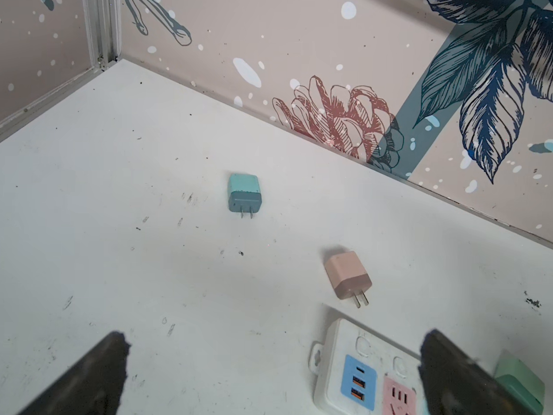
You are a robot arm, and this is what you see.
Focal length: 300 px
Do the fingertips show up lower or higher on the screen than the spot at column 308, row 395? The fingertips are higher in the camera image.
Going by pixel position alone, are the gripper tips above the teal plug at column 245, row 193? No.
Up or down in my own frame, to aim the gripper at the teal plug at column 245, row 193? Shift down.
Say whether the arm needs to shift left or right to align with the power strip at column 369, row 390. Right, no doubt.
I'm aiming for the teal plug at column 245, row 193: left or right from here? Confirmed: left.
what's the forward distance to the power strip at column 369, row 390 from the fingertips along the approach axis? 10.4 centimeters ahead.
